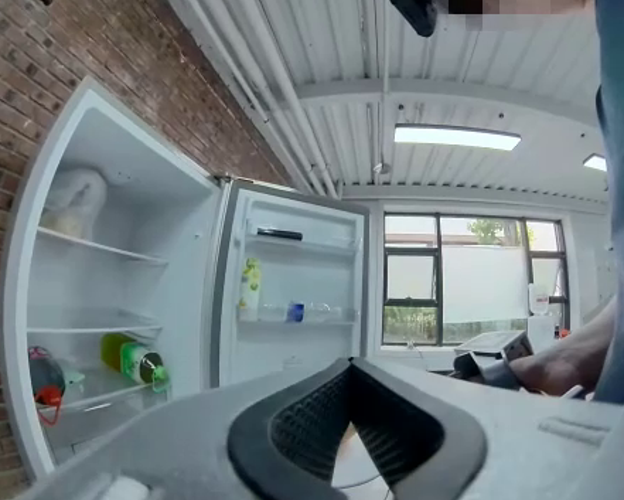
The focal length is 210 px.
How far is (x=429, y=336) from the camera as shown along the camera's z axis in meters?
2.703

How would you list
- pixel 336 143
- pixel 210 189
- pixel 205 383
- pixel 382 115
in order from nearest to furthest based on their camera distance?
pixel 205 383
pixel 210 189
pixel 382 115
pixel 336 143

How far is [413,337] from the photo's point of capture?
2.775 m

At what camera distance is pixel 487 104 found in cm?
116.1

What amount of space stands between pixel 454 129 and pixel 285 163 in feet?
5.812

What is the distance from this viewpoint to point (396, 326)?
2892 millimetres

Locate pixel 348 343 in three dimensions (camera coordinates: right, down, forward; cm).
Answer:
(11.1, 30.1, 64.2)

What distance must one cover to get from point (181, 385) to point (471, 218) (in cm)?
382.4

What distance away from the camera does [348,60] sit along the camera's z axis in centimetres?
136.0

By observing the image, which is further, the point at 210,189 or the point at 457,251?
the point at 457,251

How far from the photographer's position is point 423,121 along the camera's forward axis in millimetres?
1779

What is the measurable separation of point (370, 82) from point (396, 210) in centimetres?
206.1

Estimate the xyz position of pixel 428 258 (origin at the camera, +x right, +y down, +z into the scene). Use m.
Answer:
(1.756, 0.125, 2.928)

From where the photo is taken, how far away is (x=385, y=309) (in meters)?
2.989

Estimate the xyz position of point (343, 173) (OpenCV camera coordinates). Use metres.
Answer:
(0.426, -1.115, 2.984)

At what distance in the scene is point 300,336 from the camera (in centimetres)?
61.0

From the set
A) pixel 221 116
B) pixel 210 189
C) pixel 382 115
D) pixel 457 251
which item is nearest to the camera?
pixel 210 189

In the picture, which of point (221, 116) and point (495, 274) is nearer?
point (221, 116)

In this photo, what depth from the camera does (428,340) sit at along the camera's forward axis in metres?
2.696

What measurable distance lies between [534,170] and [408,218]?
206.0cm

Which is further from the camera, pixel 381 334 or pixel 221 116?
pixel 381 334

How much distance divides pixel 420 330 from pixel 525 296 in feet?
5.982

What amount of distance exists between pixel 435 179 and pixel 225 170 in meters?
2.737
